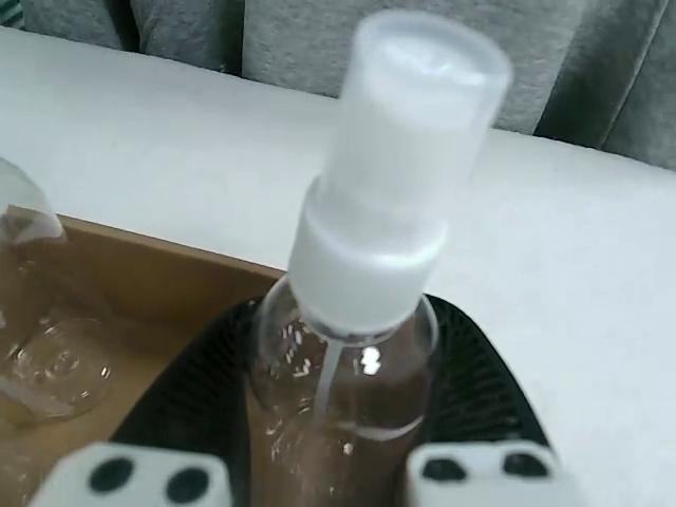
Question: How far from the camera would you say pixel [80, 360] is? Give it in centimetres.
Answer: roughly 17.1cm

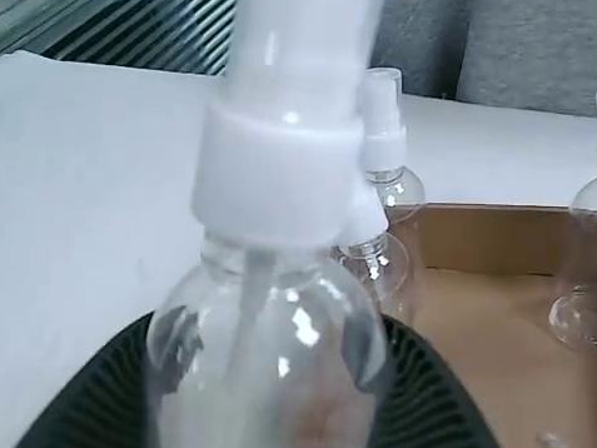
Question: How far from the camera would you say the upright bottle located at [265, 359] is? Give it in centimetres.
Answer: roughly 9.9cm

